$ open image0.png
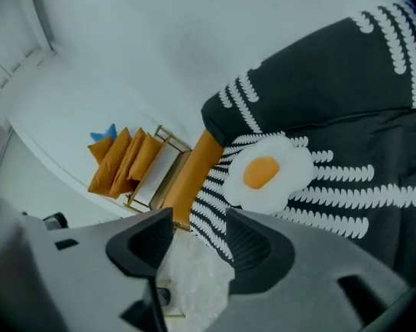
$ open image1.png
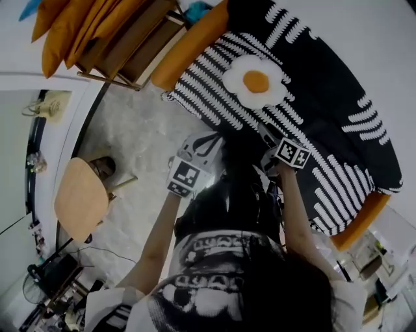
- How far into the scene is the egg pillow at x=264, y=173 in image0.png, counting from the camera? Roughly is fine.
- Roughly 352 millimeters.
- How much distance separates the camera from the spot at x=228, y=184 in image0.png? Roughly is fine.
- Roughly 459 millimeters.
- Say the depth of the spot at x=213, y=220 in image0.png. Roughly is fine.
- Roughly 485 millimeters.
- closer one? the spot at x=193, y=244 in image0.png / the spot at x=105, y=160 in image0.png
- The spot at x=105, y=160 in image0.png.
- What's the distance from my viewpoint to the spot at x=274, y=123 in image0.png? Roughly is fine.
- Roughly 428 millimeters.
